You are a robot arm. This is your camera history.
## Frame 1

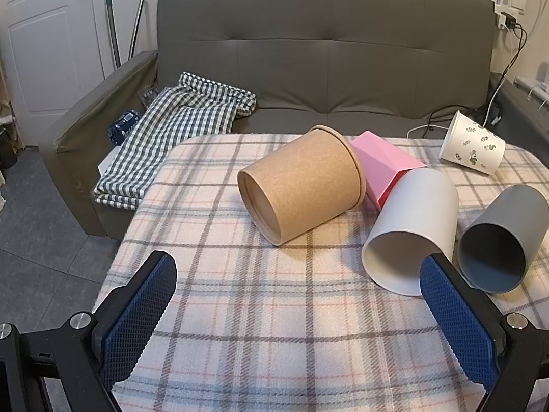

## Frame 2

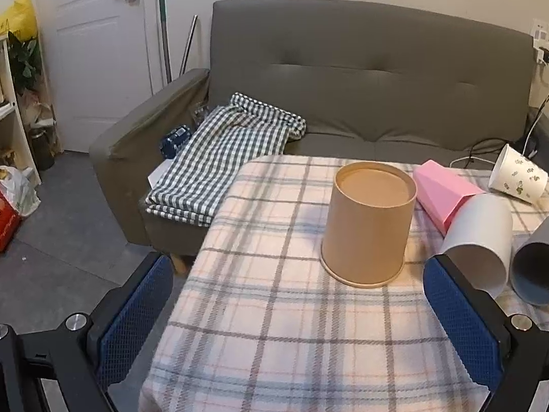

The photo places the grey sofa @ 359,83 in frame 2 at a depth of 97.2cm.
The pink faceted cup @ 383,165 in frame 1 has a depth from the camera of 29.7cm.
